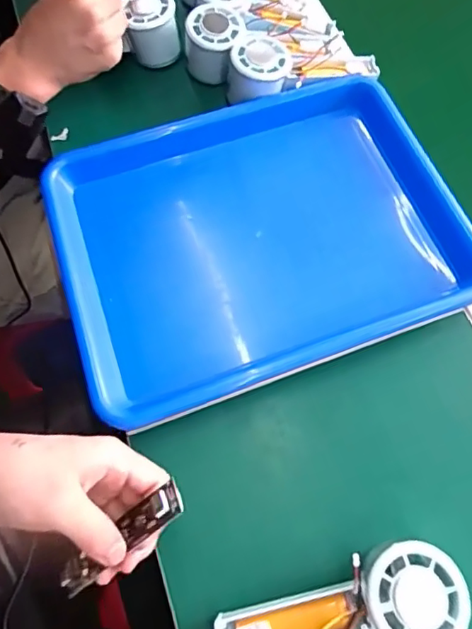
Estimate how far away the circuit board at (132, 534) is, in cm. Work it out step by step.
Endpoints: (62, 586), (180, 492)
Physical size: about 9.4 cm
Apparent size = sqrt((180 - 62)^2 + (586 - 492)^2) = 151 px
Focal length: about 540 px
Distance = focal length * physical size / apparent size = 540 * 9.4 / 151 = 33.6 cm
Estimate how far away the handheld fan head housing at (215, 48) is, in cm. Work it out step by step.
Endpoints: (213, 4), (214, 86)
Physical size: about 8.5 cm
Apparent size = sqrt((214 - 213)^2 + (86 - 4)^2) = 82 px
Distance = focal length * physical size / apparent size = 540 * 8.5 / 82 = 56.0 cm
